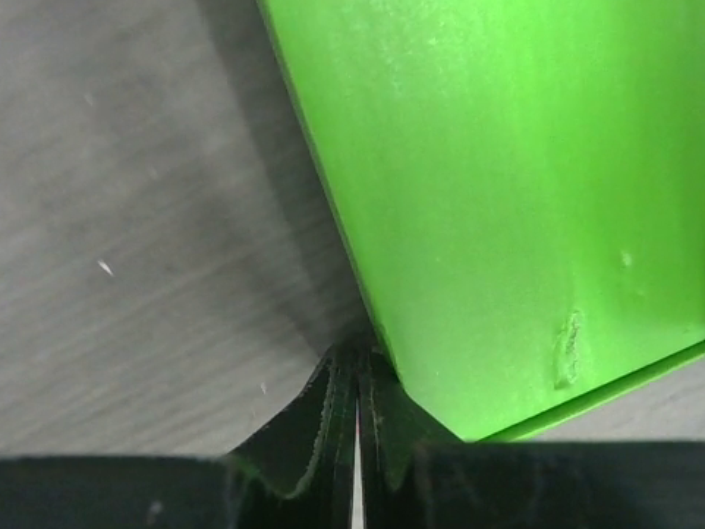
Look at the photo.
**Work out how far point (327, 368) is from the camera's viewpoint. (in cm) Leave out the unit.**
12

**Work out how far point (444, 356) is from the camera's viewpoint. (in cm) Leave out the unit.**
12

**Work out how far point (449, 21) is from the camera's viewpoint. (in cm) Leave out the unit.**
9

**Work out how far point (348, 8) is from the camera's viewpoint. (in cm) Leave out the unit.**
9

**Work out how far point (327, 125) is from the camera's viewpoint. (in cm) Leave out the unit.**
10

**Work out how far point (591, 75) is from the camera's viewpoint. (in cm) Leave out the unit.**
10

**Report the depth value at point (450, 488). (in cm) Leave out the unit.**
3

